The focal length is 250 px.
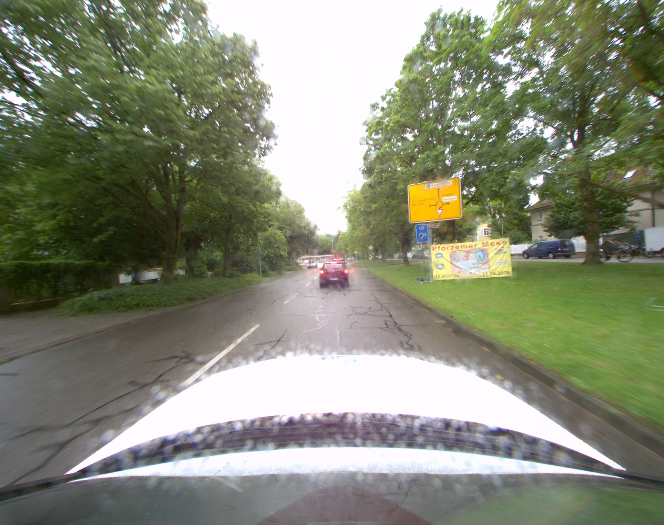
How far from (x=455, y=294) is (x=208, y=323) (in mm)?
7528

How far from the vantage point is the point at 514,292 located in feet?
24.2

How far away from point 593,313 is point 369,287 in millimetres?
9182

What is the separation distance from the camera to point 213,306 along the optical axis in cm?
971

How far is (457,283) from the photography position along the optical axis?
10.6m

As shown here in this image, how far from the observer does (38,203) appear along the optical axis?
11.2 meters

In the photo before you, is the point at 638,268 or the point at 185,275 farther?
the point at 185,275

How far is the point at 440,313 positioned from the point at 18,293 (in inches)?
579

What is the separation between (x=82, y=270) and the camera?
1130 cm

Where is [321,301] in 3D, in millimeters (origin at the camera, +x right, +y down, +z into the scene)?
(-568, 1481, 9325)

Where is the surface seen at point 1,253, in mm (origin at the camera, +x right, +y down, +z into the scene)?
(-16977, -368, 12578)

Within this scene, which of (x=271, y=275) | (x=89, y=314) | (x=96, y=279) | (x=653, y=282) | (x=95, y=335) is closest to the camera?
(x=95, y=335)

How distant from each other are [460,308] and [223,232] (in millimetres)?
16977

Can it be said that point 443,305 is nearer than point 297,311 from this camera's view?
Yes

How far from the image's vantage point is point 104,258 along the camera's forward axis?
15.2m

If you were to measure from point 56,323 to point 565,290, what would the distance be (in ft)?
48.8

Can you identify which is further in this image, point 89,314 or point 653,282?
point 89,314

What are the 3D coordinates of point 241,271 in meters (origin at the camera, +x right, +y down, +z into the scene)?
(-8.65, 0.96, 22.67)

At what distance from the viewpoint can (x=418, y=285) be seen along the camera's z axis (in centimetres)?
1142

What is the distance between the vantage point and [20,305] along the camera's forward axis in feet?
29.5

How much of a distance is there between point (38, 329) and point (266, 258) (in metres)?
22.0

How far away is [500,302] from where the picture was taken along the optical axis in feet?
21.6

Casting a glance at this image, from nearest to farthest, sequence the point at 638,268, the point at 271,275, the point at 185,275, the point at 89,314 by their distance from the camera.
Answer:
the point at 89,314
the point at 638,268
the point at 185,275
the point at 271,275
